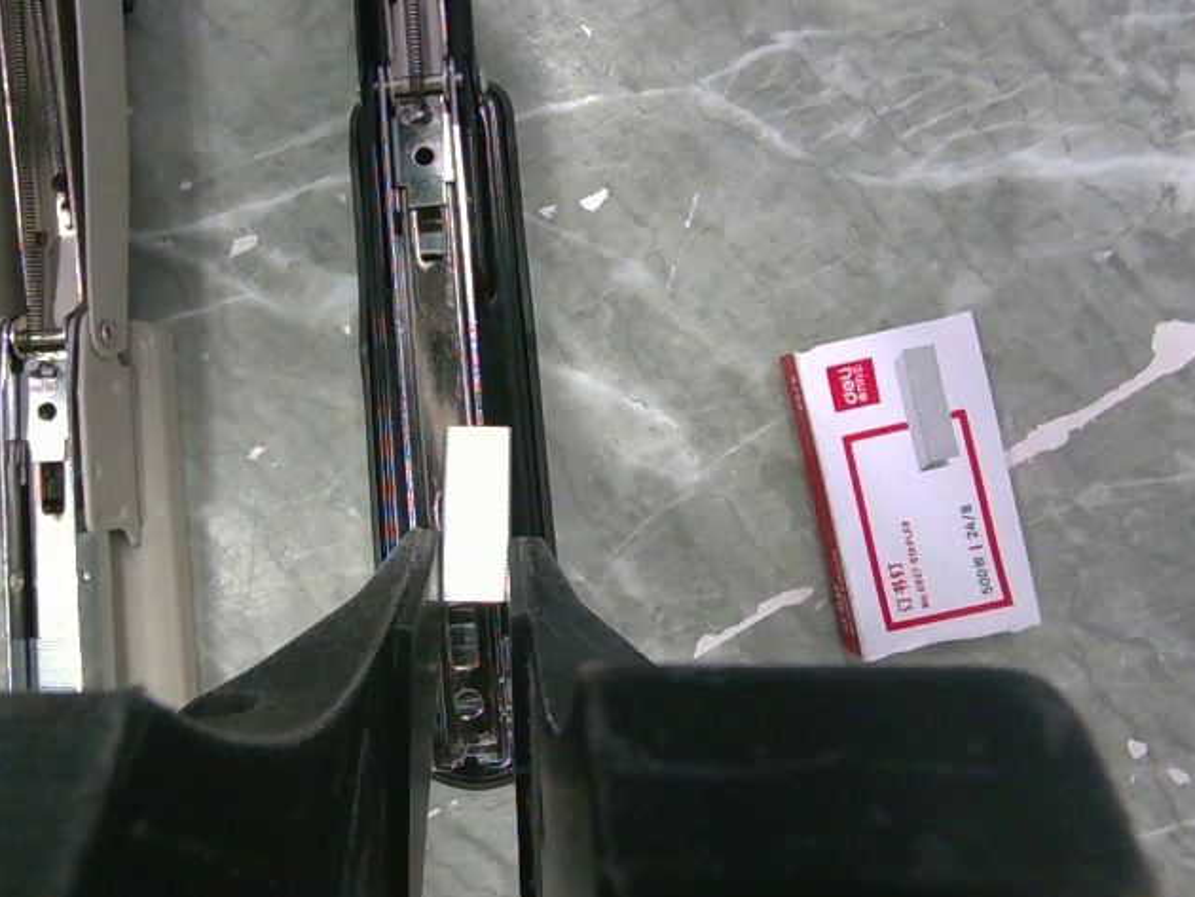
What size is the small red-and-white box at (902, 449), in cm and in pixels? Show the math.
True span ≈ 6.6 cm
Edge pixels: (877, 334), (944, 640)
Span in the image = √((944 − 877)² + (640 − 334)²) = 313 px
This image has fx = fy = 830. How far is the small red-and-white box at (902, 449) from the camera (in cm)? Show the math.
Distance = focal length × true span / span in the image = 830 × 6.6 / 313 = 17.5 cm
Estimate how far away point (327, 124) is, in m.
0.192
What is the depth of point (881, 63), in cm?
18.6
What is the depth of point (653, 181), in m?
0.188
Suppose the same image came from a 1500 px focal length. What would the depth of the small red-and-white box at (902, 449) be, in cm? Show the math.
Distance = focal length × true span / span in the image = 1500 × 6.6 / 313 = 31.6 cm
